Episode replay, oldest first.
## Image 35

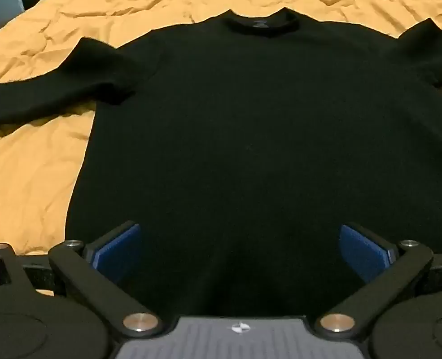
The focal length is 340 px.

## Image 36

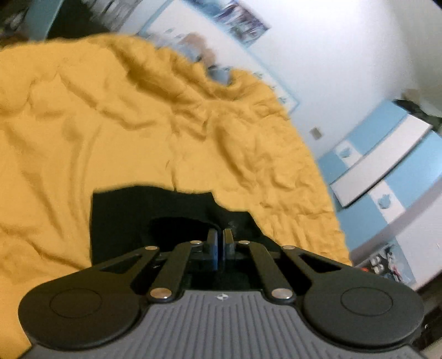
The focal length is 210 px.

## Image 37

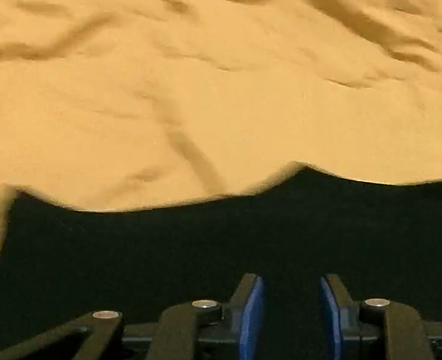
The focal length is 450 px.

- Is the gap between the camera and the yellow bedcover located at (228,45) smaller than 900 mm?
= yes
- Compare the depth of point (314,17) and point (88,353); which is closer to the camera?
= point (88,353)
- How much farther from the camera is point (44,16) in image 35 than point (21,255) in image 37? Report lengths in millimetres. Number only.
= 442
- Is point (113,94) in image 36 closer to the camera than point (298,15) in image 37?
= yes
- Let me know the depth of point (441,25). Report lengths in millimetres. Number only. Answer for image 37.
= 477
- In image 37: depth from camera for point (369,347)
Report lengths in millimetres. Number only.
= 94
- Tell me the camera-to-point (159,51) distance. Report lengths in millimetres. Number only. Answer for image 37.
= 414
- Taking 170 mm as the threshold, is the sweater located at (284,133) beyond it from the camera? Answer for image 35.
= yes
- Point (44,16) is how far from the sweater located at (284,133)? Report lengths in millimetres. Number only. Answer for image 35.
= 695
